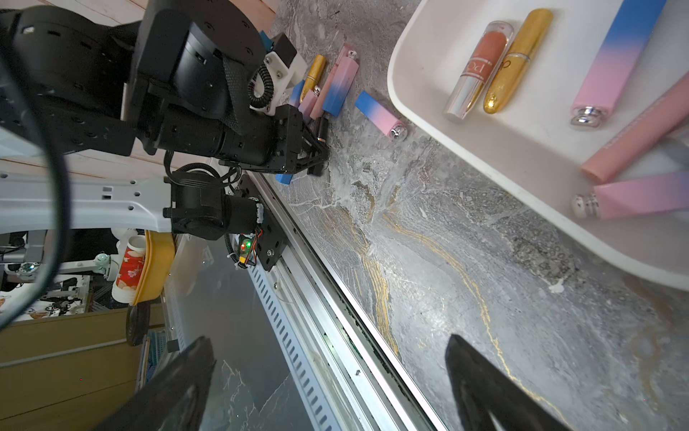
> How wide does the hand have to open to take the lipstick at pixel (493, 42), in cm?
2.2 centimeters wide.
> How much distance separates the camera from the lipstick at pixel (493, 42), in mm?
Roughly 204 millimeters from the viewpoint.
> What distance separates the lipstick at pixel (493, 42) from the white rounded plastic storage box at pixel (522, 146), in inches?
roughly 3.4 inches
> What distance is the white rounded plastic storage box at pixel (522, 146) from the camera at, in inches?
I'd say 7.8 inches.
